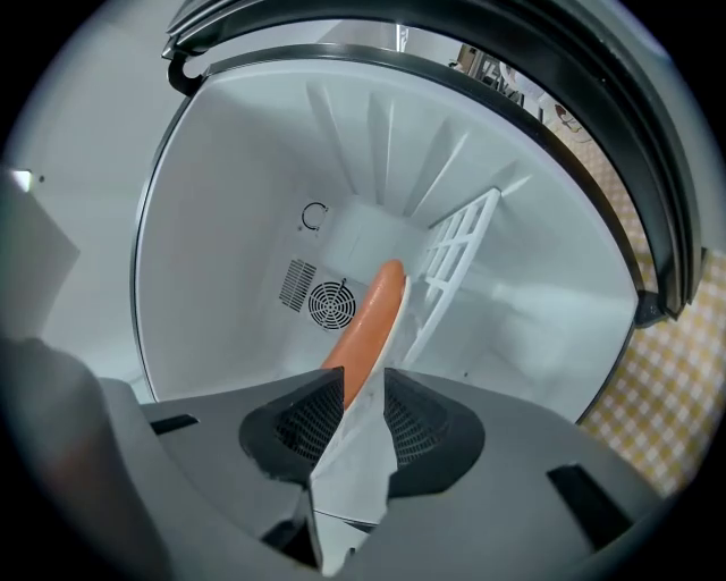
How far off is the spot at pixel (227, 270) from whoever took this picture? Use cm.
Around 19.3cm.

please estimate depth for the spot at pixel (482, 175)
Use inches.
The depth is 3.2in.

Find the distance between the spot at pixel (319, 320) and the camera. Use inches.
The camera is 11.2in from the spot at pixel (319, 320).

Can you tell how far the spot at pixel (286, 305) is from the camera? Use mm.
It's 293mm away.

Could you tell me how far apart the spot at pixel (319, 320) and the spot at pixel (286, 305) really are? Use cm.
Best guess: 6.8cm.

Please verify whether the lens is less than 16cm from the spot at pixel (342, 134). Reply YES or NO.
YES

